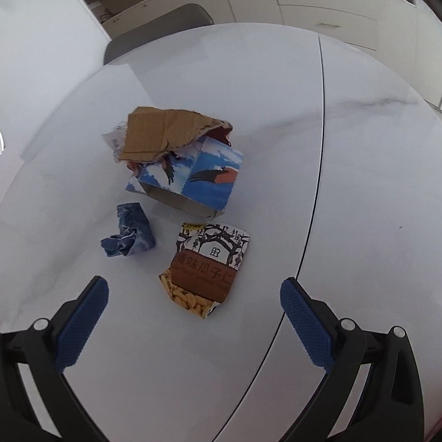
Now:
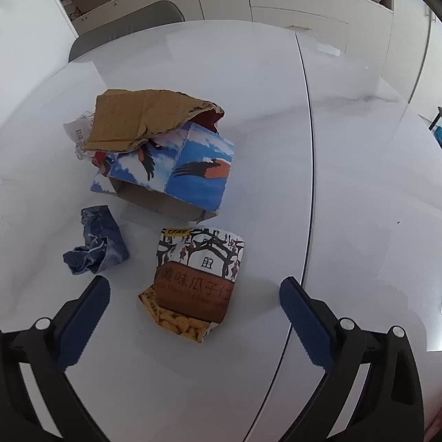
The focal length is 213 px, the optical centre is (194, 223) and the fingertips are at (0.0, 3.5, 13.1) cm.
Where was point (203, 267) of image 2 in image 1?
[211, 255]
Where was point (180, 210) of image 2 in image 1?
[197, 209]
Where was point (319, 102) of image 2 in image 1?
[334, 108]
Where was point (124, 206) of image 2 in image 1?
[154, 203]
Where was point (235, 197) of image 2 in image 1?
[244, 197]
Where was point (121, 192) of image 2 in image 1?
[150, 192]
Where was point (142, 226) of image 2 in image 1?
[168, 220]
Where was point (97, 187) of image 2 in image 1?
[131, 187]
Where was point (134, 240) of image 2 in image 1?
[162, 231]
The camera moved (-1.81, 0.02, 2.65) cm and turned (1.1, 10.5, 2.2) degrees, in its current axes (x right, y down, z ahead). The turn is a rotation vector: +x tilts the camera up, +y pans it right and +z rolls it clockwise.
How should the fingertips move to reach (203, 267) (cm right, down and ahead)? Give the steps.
Same point in image 1: (211, 255)
Lens distortion: small
Corrected for the turn = (211, 255) rotated by (-1.1, -10.5, -2.2) degrees = (173, 259)
Parallax in x = 173 - 203 = -30 px
Pixels from centre = 173 - 194 = -21 px
Depth = (focal length · move right - pixels from centre · move ahead) / parallax = (213 · (-1.81) - (-21) · 2.65) / (-30) = (-385.53 - (-55.65)) / (-30) = -329.88 / (-30) = 11.0 cm
Right of the camera = (x - centre x) · depth / focal length = (203 - 194) · 11.0 / 213 = 0.5 cm
Down from the camera = (y - centre y) · depth / focal length = (267 - 223) · 11.0 / 213 = 2.3 cm
Offset = (right, down, depth) - fingertips = (0.5, 2.3, 11.0) - (0.0, 3.5, 13.1) = (0.5, -1.2, -2.1) cm
Between the fingers? maybe
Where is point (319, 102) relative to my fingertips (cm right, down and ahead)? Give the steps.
Same point in image 1: (334, 108)
Lens distortion: too large to triangulate
Depth by eye ≈ 16.8 cm
Right of the camera ≈ 13.2 cm
Down from the camera ≈ -12.6 cm
Offset = (right, down, depth) - fingertips = (13.2, -12.6, 16.8) - (0.0, 3.5, 13.1) = (13.2, -16.1, 3.7) cm
Between the fingers? no
